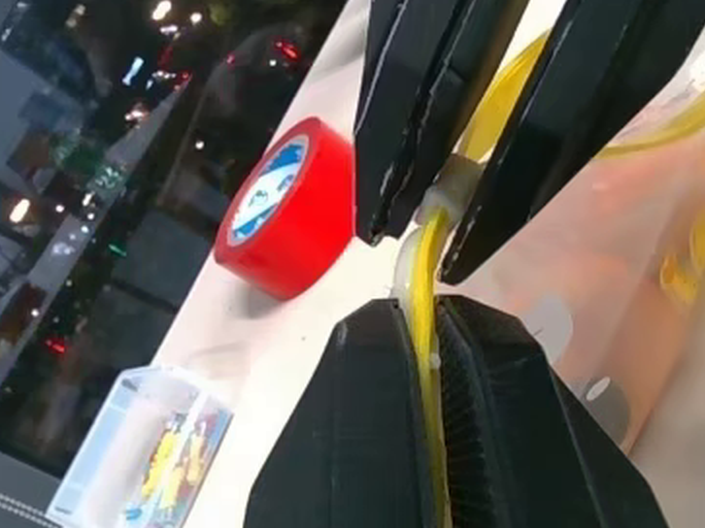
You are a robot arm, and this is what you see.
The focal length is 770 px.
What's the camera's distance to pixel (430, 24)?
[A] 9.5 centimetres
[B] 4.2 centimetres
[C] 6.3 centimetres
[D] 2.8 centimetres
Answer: [A] 9.5 centimetres
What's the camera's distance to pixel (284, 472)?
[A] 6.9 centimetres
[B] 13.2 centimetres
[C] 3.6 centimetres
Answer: [A] 6.9 centimetres
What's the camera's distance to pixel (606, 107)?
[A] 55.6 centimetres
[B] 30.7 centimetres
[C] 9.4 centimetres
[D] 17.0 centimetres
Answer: [C] 9.4 centimetres
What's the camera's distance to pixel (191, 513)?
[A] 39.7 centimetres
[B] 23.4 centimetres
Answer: [A] 39.7 centimetres
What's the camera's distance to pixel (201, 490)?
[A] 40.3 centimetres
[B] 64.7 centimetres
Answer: [A] 40.3 centimetres
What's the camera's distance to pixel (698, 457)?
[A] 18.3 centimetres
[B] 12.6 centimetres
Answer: [A] 18.3 centimetres
